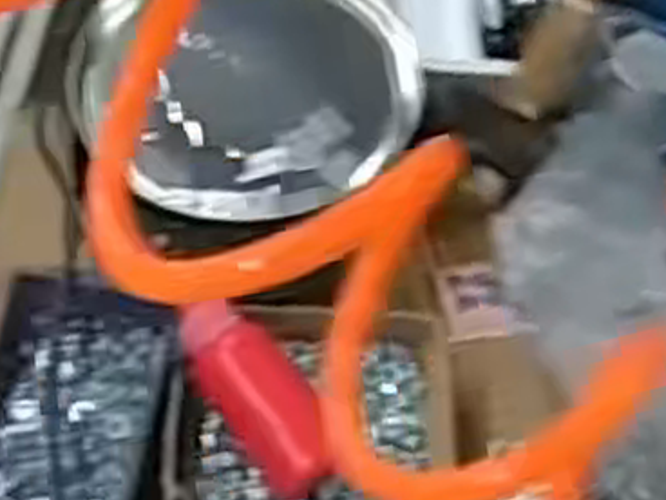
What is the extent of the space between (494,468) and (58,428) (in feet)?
1.461

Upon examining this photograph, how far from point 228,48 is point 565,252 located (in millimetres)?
217

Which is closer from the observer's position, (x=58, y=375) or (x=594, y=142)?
(x=58, y=375)

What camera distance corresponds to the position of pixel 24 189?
30.04 inches

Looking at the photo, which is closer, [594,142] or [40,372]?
[40,372]

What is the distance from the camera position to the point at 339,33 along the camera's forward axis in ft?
2.632

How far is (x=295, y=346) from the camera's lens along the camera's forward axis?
74.7 centimetres

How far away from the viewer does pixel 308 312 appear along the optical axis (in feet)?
2.476

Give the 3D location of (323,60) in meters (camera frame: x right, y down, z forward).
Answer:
(-0.006, -0.106, 0.797)

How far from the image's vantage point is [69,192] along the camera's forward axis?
74.9 cm

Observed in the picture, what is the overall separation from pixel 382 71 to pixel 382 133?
0.120 feet

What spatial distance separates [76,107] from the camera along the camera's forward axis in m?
0.777

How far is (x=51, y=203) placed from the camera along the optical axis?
0.755 m

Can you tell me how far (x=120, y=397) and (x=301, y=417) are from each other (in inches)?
4.01

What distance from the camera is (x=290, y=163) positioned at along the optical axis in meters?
0.777

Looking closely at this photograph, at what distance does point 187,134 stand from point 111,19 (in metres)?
0.081

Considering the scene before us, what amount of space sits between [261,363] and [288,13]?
0.216 m

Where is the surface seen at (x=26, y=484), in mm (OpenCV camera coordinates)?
(-150, 115, 688)

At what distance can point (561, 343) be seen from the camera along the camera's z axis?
735mm

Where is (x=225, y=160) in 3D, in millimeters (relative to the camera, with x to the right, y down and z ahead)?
(-59, -49, 769)
